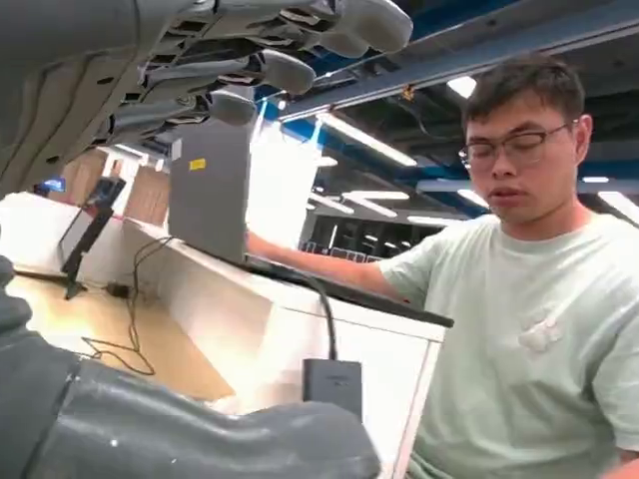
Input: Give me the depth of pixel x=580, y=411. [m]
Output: 0.551 meters.
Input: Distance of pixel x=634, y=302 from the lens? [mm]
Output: 520 millimeters.
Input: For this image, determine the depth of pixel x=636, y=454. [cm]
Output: 47.1 centimeters.
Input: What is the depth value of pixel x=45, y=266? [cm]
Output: 121.1 centimeters.
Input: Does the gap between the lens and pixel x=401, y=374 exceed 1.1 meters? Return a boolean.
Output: False
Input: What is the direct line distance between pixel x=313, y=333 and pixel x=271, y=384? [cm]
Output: 5.6 centimeters.
